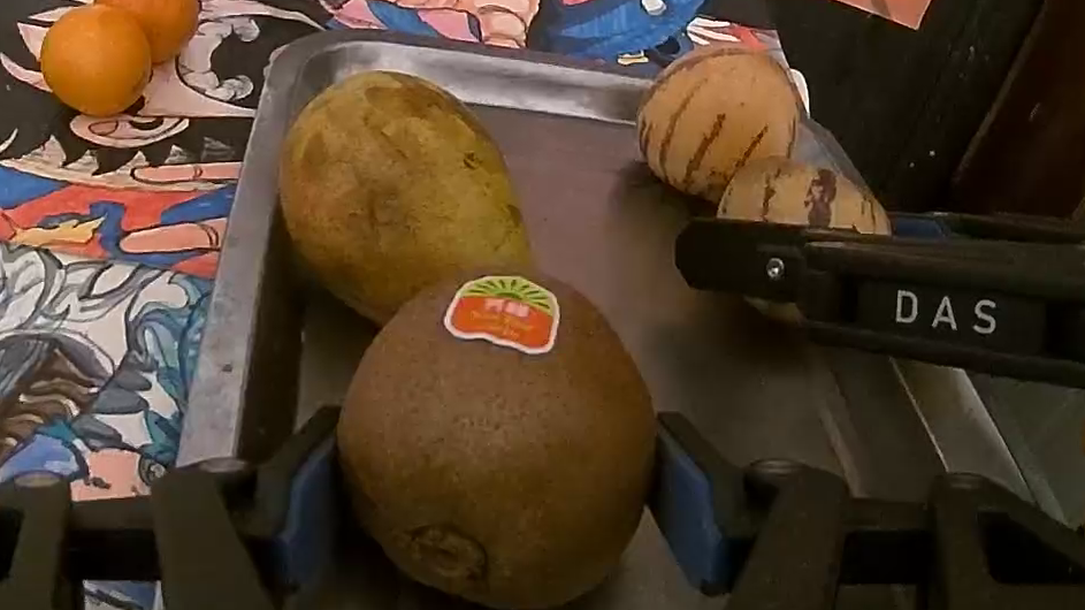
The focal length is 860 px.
[request] How wide do my fingers need to spread to hold the brown oval fruit located at (x=495, y=465)? Roughly is fine.
[reply] approximately 5 cm
[request] In this picture, how far from the camera is the brown oval fruit located at (x=495, y=465)? Roughly is fine.
[reply] approximately 12 cm
[request] ok so the striped melon-like fruit located at (x=725, y=106) and the yellow-green fruit located at (x=399, y=199), which one is further away from the camera in this shot
[reply] the striped melon-like fruit
